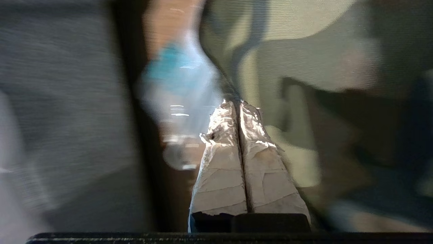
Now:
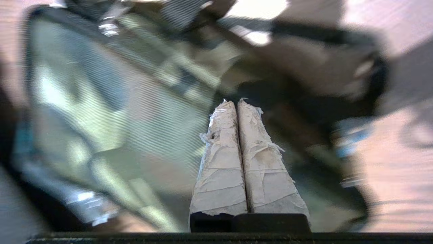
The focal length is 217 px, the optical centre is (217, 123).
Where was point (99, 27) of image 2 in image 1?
out of view
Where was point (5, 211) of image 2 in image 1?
[116, 127]
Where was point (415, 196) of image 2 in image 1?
out of view
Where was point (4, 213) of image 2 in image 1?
[115, 129]
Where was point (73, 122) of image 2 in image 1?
[265, 32]
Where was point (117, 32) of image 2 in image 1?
out of view
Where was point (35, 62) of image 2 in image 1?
out of view
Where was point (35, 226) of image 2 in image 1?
[130, 150]
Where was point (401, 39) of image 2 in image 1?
out of view
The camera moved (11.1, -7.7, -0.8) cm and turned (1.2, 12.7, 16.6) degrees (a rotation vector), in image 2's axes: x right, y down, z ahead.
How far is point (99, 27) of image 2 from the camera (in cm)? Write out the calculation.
Match in image 1: out of view, so can't triangulate
Depth by eye ≈ 16.3 cm
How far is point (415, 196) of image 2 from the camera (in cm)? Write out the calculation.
Match in image 1: out of view, so can't triangulate
Depth by eye ≈ 35.2 cm
